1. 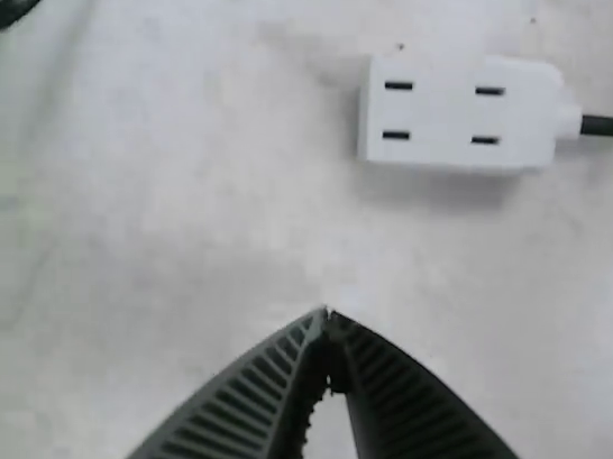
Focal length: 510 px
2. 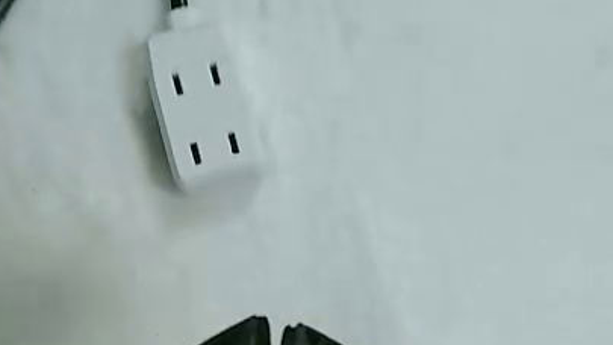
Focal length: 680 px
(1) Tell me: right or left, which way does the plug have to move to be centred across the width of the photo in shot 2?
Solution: right
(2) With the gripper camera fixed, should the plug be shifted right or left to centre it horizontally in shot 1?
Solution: left
